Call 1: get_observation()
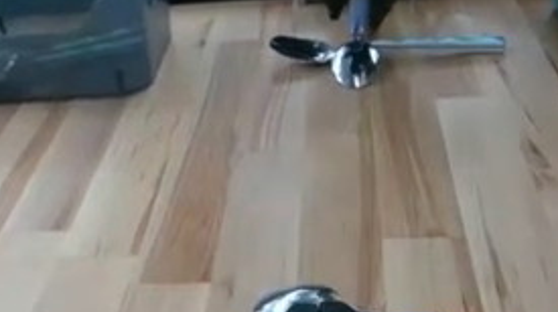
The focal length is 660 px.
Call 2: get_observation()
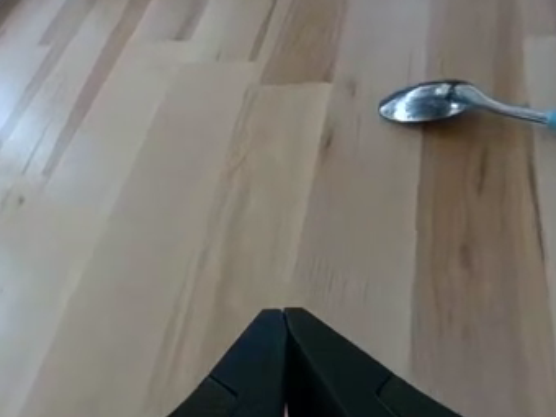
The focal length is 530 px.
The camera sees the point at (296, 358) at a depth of 0.084 m.
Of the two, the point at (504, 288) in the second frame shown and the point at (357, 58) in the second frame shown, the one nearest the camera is the point at (504, 288) in the second frame shown.
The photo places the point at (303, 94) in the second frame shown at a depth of 0.269 m.
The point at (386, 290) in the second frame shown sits 0.192 m from the camera.
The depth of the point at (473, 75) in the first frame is 0.486 m.
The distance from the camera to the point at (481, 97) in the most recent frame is 0.238 m.
